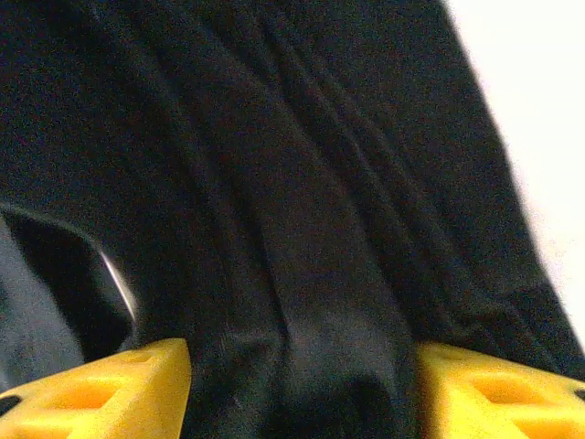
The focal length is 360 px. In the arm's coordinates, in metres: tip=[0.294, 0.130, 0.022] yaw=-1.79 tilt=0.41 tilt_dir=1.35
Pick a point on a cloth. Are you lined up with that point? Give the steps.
Cloth: at (285, 168)
Spot straight below the gripper: (293, 356)
Offset right in the image ≈ -0.004 m
Offset up in the image ≈ 0.048 m
Image right, in the arm's axes = (cos(yaw), sin(yaw)) = (cos(-1.79), sin(-1.79)) = (-0.217, -0.976)
Image up, in the arm's axes = (-sin(yaw), cos(yaw)) = (0.976, -0.217)
Move = offset right × image right + offset up × image up = -0.004 × (-0.217, -0.976) + 0.048 × (0.976, -0.217) = (0.048, -0.007) m
New position = tip + move = (0.294, 0.130) + (0.048, -0.007) = (0.342, 0.123) m
Length of the move = √(0.048² + (-0.007)²) = 0.049 m
Lined up (within 0.02 m)? 0.049 ≥ 0.02, so no
